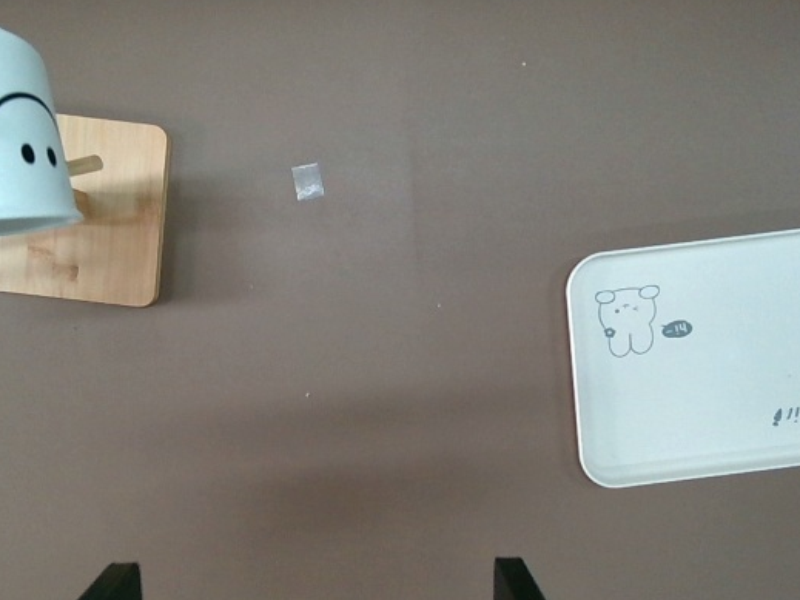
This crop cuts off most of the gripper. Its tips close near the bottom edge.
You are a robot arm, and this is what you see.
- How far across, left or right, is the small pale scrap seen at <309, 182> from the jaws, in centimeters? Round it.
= 4 to the left
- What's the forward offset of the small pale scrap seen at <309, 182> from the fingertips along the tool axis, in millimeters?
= 387
